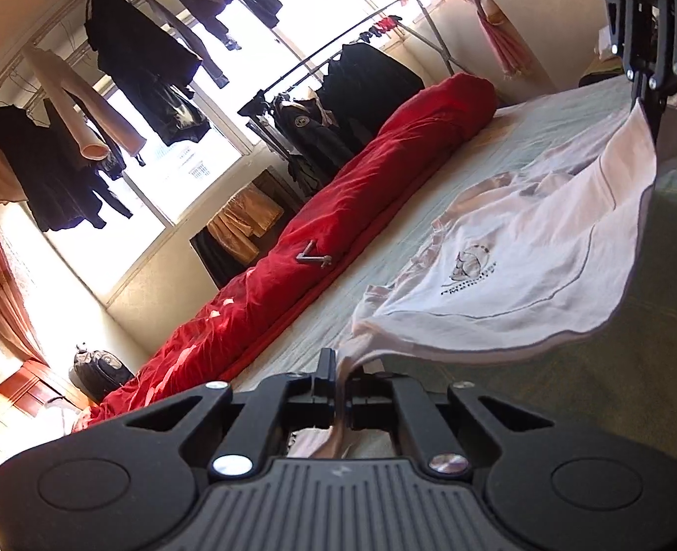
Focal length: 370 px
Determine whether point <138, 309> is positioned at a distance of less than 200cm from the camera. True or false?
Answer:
False.
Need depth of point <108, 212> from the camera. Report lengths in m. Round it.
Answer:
2.27
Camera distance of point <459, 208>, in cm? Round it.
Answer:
63
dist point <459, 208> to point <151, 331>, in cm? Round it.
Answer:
251
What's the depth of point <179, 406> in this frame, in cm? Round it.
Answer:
8
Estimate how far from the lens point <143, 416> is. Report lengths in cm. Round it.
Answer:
7
